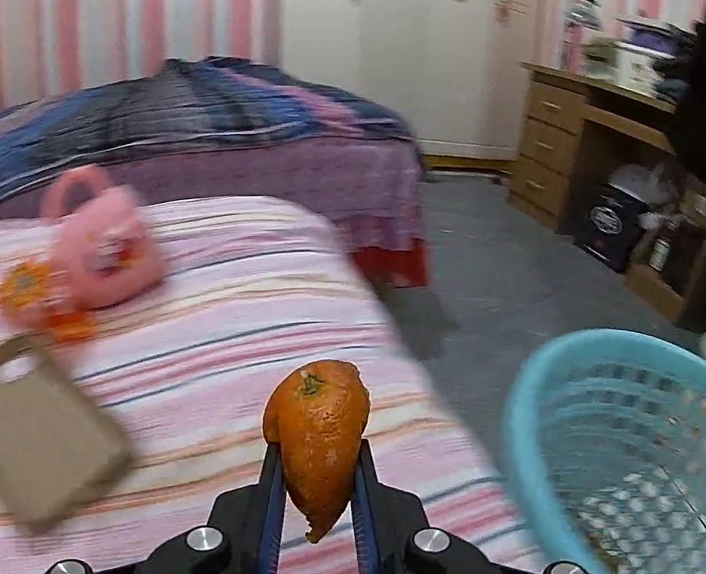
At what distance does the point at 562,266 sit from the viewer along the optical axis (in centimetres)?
161.0

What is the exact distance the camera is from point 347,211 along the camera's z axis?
0.948 m

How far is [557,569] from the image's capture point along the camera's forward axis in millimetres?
62

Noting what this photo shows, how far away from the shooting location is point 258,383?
0.740 feet

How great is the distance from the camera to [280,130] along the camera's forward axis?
33.51 inches

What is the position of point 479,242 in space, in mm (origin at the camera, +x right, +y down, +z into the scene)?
(492, -180, 1694)

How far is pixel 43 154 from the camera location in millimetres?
723

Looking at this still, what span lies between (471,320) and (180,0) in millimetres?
2418

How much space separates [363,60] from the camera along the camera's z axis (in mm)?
2116

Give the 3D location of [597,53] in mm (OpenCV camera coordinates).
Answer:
(1245, -1217, 1807)

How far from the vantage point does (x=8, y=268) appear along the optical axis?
0.306m

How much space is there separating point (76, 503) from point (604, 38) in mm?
2586

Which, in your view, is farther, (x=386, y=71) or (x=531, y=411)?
(x=386, y=71)

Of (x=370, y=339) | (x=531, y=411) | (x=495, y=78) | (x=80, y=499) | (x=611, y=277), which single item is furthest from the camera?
(x=495, y=78)

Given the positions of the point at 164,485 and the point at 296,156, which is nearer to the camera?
the point at 164,485

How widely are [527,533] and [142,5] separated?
290.5 cm

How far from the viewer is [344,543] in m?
0.154

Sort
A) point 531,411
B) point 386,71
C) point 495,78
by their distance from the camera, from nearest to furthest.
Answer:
point 531,411
point 386,71
point 495,78

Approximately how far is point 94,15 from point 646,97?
278.5 cm

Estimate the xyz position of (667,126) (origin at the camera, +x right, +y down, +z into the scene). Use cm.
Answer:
(105.3, -57.1, 115.5)

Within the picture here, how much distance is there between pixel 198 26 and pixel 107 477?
278.0cm

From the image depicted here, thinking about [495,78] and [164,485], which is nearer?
[164,485]

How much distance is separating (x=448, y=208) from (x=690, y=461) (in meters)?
1.798
